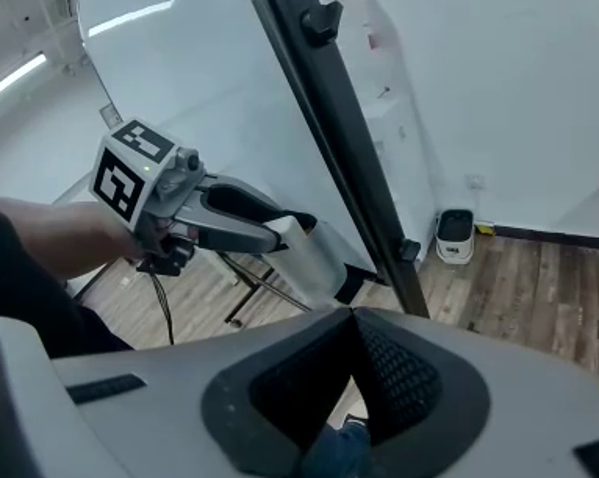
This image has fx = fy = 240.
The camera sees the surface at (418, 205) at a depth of 106.5 cm.
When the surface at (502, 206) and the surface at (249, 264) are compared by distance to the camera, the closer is the surface at (502, 206).
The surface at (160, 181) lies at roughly 20.9 cm from the camera.
